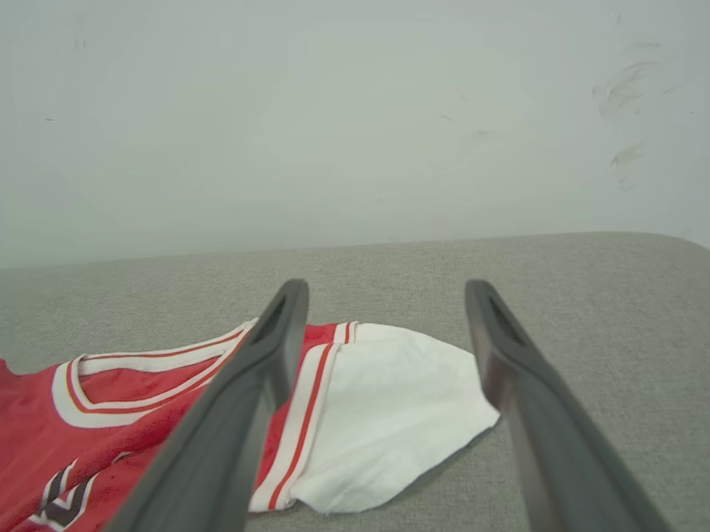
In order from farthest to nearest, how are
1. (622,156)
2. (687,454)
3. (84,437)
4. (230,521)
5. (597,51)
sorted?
(622,156) → (597,51) → (84,437) → (687,454) → (230,521)

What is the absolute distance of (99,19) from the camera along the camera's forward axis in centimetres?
54.5

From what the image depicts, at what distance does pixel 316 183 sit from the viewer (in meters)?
0.623

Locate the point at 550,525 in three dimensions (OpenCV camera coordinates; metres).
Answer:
(0.031, 0.041, 0.059)

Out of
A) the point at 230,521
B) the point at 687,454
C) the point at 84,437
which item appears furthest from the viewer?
the point at 84,437

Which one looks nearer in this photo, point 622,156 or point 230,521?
point 230,521

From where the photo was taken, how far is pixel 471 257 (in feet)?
1.317

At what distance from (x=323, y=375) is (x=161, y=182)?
0.535 m

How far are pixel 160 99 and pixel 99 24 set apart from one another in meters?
0.117

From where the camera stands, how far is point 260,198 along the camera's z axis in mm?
649

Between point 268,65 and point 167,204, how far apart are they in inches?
11.41

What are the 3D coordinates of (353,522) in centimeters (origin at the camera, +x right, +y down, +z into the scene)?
(-0.1, 13.0, 19.8)

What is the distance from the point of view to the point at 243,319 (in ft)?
1.154

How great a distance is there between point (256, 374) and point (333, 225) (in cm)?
58.6

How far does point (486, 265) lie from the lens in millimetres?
382

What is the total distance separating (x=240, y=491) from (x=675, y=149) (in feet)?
2.282

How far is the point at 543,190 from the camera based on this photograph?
1.910ft

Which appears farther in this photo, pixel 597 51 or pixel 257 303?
pixel 597 51

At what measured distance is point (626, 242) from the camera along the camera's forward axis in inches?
15.73

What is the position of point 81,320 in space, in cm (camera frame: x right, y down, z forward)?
(-26.0, 5.2, 38.9)

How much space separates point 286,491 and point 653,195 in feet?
2.117

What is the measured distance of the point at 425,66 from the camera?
521mm

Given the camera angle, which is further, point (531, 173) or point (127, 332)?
point (531, 173)
